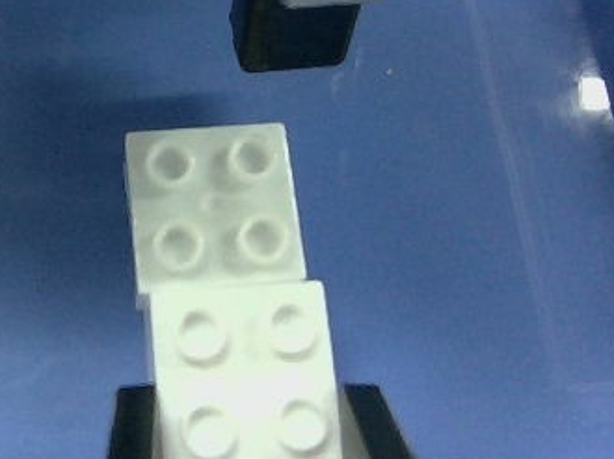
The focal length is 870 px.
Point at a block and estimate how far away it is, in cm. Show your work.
Position in the image: (240, 352)
Endpoints: (156, 385), (332, 369)
Span in pixels = sqrt((332 - 156)**2 + (385 - 369)**2) = 177 px
Real span ~ 3.1 cm
Depth = focal length * real span / span in pixels = 870 * 3.1 / 177 = 15.2 cm
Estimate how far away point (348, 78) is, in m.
0.199
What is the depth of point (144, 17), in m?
0.201
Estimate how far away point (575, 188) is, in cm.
19.4
